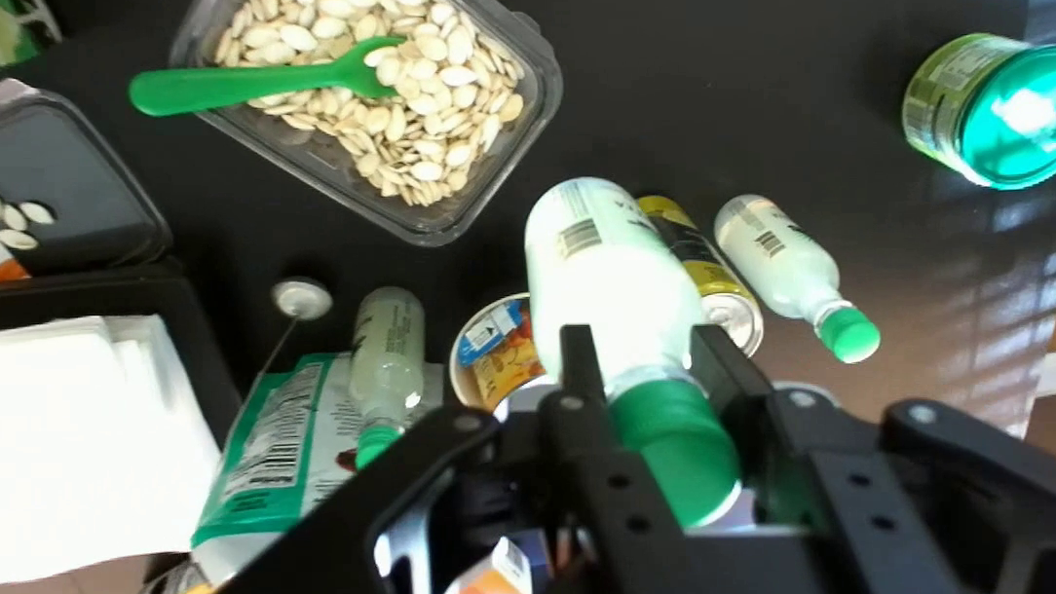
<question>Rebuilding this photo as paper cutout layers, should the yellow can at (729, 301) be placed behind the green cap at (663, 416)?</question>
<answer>Yes</answer>
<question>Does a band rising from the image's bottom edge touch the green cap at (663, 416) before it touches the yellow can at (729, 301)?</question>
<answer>Yes</answer>
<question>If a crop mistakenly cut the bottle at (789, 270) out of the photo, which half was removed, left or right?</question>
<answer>Right</answer>
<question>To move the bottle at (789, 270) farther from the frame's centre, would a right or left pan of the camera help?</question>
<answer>Left</answer>
